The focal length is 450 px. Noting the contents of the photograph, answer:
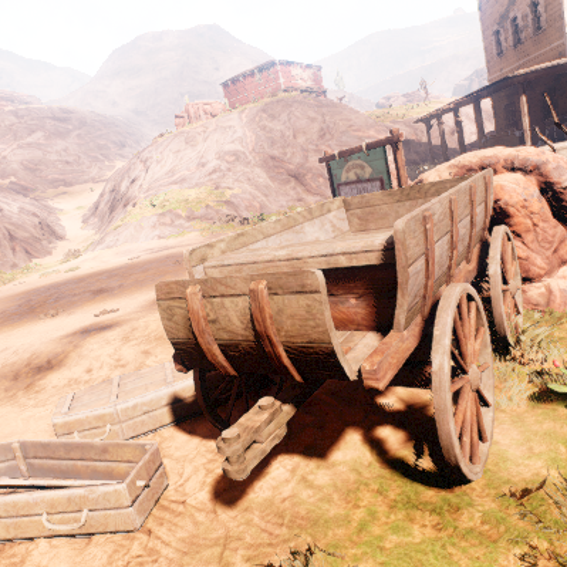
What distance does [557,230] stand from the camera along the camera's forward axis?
194 inches

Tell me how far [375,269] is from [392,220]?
2.55m

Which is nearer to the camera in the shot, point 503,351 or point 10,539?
point 10,539

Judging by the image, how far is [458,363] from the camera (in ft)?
8.93

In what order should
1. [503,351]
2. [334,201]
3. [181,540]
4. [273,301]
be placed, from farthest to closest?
[334,201] > [503,351] > [181,540] > [273,301]

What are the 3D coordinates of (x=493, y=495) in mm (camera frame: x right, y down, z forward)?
(1169, 1178, 2721)

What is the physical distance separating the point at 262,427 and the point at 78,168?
61800 mm

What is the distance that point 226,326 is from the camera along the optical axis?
2.48 m

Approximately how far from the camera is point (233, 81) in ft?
167

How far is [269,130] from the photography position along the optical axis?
3217 cm

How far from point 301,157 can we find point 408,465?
96.1 ft

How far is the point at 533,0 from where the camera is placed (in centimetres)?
2069

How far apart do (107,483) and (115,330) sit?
16.1 ft

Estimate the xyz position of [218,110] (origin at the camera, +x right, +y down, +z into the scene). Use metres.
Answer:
(-5.61, -14.77, 37.44)

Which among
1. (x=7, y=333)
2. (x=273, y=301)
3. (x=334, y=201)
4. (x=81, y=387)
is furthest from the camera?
(x=7, y=333)

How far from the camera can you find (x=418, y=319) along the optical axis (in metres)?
2.75

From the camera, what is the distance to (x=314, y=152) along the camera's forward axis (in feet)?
102

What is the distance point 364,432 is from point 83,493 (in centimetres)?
202

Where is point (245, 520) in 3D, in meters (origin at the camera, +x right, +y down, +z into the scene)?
(-0.25, 1.45, 2.87)

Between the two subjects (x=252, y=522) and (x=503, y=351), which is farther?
(x=503, y=351)

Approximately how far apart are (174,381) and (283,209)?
2374 cm

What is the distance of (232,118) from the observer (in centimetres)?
3373

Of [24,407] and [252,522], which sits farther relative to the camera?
[24,407]
